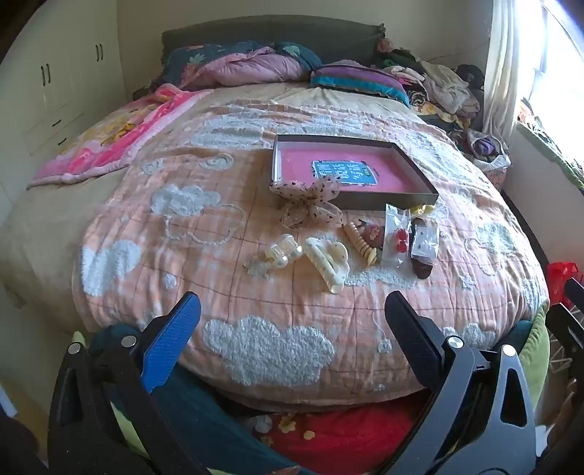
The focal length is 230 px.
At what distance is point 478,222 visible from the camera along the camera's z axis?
36.3 centimetres

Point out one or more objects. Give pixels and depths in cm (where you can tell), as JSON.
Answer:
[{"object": "pearl clip", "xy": [283, 250], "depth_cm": 28.0}, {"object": "peach quilt", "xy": [180, 289]}, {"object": "shallow pink-lined box", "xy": [419, 192]}, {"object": "dotted mesh bow", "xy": [310, 201]}]

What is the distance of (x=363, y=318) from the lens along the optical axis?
248mm

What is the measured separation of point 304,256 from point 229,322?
13.1cm

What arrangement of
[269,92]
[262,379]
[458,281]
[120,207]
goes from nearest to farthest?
[262,379] < [458,281] < [120,207] < [269,92]

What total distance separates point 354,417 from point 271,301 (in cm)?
23.0

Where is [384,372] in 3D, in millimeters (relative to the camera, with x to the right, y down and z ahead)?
(117, 175, 225)

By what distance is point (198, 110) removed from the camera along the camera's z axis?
2.581 ft

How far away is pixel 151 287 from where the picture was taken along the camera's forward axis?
0.257 meters

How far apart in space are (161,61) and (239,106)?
81.75 inches

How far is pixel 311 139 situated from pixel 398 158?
0.220 metres

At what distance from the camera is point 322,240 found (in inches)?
11.62

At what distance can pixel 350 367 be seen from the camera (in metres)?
0.227

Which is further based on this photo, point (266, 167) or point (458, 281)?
point (266, 167)

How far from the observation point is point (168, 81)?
3.426ft

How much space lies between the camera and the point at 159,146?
53.6 cm

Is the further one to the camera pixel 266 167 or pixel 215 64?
pixel 215 64

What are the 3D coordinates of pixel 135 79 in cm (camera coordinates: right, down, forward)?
(-187.0, -183.4, 173.0)
